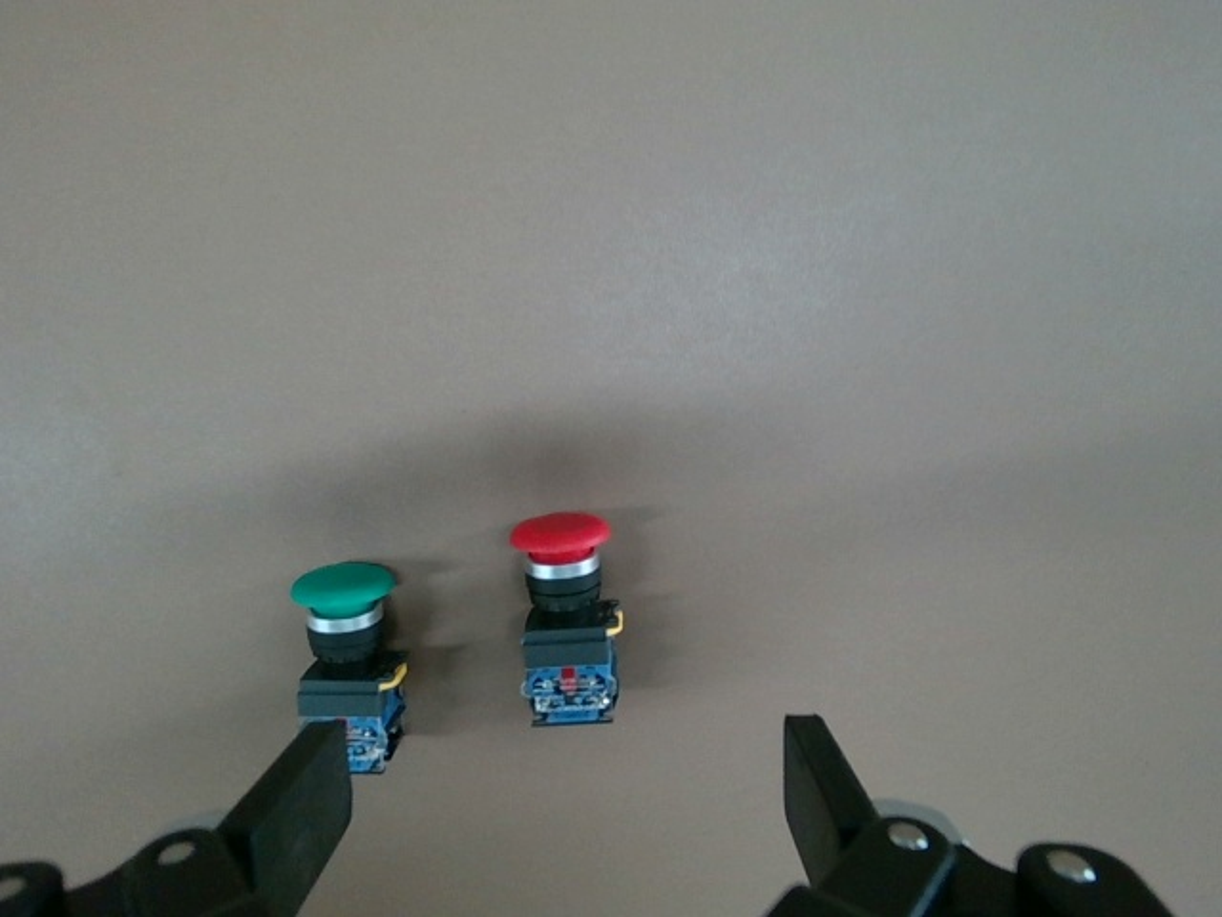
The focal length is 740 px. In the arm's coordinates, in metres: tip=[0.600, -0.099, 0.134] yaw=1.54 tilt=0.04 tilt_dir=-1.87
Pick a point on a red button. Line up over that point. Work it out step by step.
Red button: at (568, 612)
Going straight down, the gripper lands at: (595, 580)
Gap right in the image ≈ -0.012 m
Gap up in the image ≈ -0.014 m
Image right, in the arm's axes = (cos(yaw), sin(yaw)) = (cos(1.54), sin(1.54)) = (0.031, 1.000)
Image up, in the arm's axes = (-sin(yaw), cos(yaw)) = (-1.000, 0.031)
Move = gap right · image right + gap up · image up = -0.012 · (0.031, 1.000) + (-0.014) · (-1.000, 0.031) = (0.014, -0.012) m
New position = tip + move = (0.600, -0.099) + (0.014, -0.012) = (0.614, -0.111) m
Distance to move = √(0.014² + (-0.012)²) = 0.018 m
Lined up already (within 0.02 m)? 0.018 < 0.02, so yes
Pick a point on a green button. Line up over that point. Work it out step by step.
Green button: at (346, 640)
Going straight down, the gripper lands at: (595, 580)
Gap right in the image ≈ -0.097 m
Gap up in the image ≈ -0.022 m
Image right, in the arm's axes = (cos(yaw), sin(yaw)) = (cos(1.54), sin(1.54)) = (0.031, 1.000)
Image up, in the arm's axes = (-sin(yaw), cos(yaw)) = (-1.000, 0.031)
Move = gap right · image right + gap up · image up = -0.097 · (0.031, 1.000) + (-0.022) · (-1.000, 0.031) = (0.019, -0.098) m
New position = tip + move = (0.600, -0.099) + (0.019, -0.098) = (0.619, -0.197) m
Distance to move = √(0.019² + (-0.098)²) = 0.100 m
Lined up already (within 0.02 m)? 0.100 ≥ 0.02, so no
